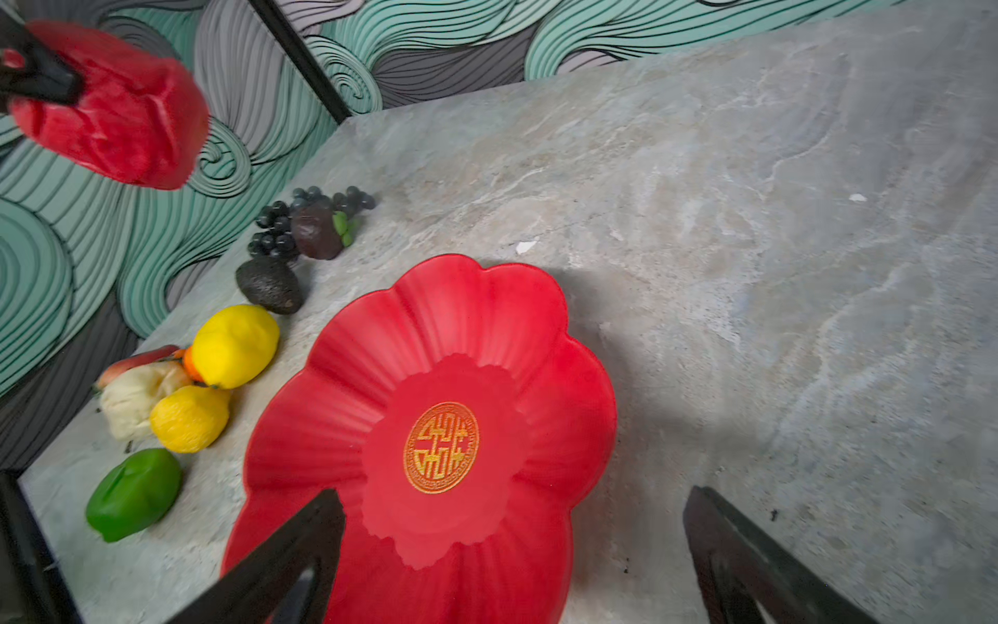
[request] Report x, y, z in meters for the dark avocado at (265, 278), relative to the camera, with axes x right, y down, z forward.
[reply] [-0.276, -0.029, 0.390]
